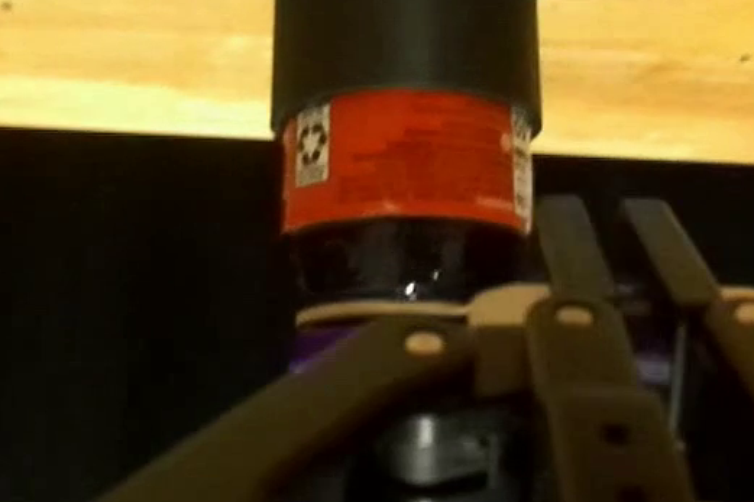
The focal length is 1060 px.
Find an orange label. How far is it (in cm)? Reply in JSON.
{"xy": [395, 152], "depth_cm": 27.3}
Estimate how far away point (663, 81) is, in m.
0.477
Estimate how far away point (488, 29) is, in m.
0.289
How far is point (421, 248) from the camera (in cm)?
27.3
